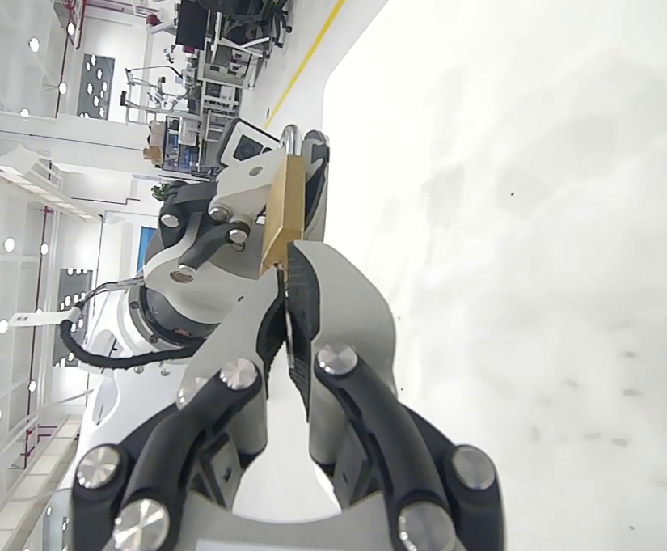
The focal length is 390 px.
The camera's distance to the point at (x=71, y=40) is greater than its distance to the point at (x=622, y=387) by 5.5 metres.
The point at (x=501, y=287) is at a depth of 0.3 metres.
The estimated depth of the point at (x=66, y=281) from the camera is 5.9 metres.
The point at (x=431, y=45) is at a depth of 0.3 metres.
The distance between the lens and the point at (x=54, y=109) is 5.7 metres.
